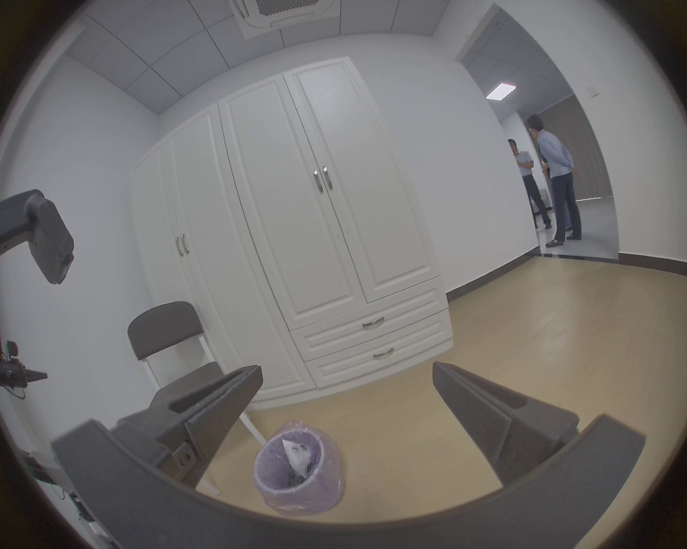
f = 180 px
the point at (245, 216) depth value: 780 mm
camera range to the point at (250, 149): 736 mm
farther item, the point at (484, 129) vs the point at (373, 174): the point at (484, 129)
